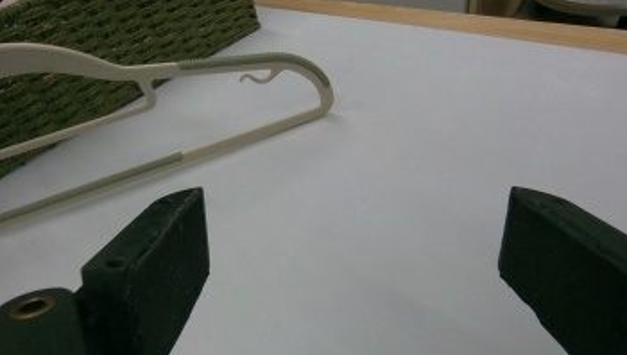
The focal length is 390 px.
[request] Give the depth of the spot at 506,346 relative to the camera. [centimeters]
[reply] I'd estimate 17.5cm.
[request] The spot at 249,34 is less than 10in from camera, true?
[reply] No.
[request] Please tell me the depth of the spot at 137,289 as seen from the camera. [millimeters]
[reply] 66mm from the camera.
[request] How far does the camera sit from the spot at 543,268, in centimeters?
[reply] Depth: 8.5cm.
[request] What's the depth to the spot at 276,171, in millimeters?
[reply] Roughly 299mm.
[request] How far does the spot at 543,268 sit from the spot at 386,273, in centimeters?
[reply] About 13.6cm, straight-line.
